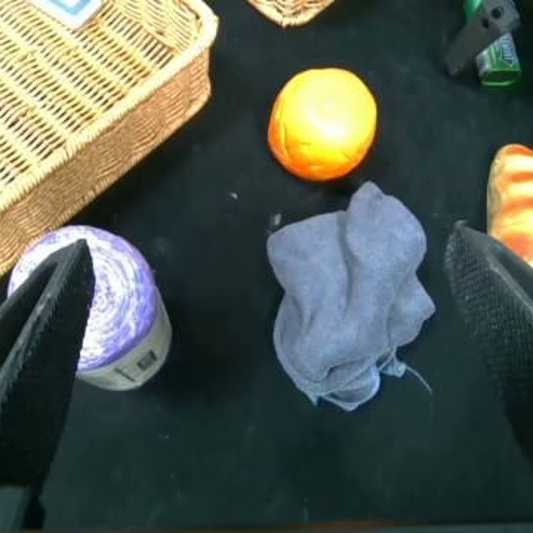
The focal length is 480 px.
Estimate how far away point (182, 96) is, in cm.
32.8
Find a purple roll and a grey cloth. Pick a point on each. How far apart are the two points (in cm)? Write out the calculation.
Purple roll: at (126, 342), depth ~ 19.8 cm
Grey cloth: at (347, 253), depth ~ 27.9 cm
Difference in the image plane ~ 11.8 cm
Depth difference = 27.9 - 19.8 = 8.1 cm
Total distance = sqrt(difference in the image plane**2 + depth difference**2) = sqrt(11.8**2 + 8.1**2) = 14.3 cm
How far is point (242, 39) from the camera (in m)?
0.387
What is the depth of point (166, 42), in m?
0.360
